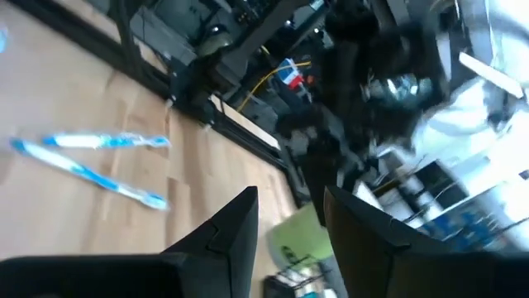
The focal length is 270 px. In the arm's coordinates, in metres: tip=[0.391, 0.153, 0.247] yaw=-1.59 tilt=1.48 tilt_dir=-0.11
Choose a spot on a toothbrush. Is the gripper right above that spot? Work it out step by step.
Toothbrush: pixel (124, 140)
Where the gripper would land: below the image
Error right in the image ≈ -0.099 m
Error up in the image ≈ 0.291 m
Image right, in the arm's axes = (cos(yaw), sin(yaw)) = (cos(-1.59), sin(-1.59)) = (-0.019, -1.000)
Image up, in the arm's axes = (-sin(yaw), cos(yaw)) = (1.000, -0.019)
Move = error right × image right + error up × image up = -0.099 × (-0.019, -1.000) + 0.291 × (1.000, -0.019) = (0.293, 0.093) m
New position = tip + move = (0.391, 0.153) + (0.293, 0.093) = (0.684, 0.246) m
Length of the move = √(0.293² + 0.093²) = 0.307 m
Lined up (within 0.02 m)? 0.307 ≥ 0.02, so no
